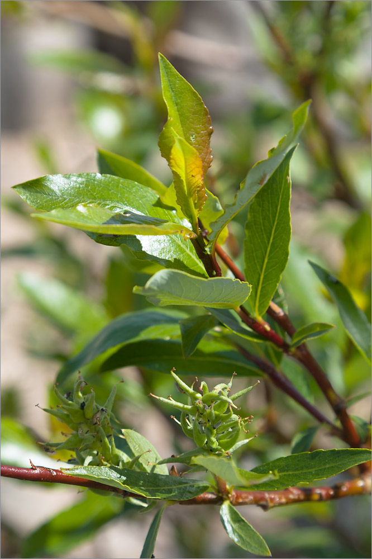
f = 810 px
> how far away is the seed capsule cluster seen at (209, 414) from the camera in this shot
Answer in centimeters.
about 11.5 cm
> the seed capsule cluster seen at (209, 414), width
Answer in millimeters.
about 13 mm
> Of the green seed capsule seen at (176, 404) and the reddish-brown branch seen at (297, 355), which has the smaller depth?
the green seed capsule
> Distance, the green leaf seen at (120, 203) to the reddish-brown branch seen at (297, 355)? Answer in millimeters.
about 41 mm
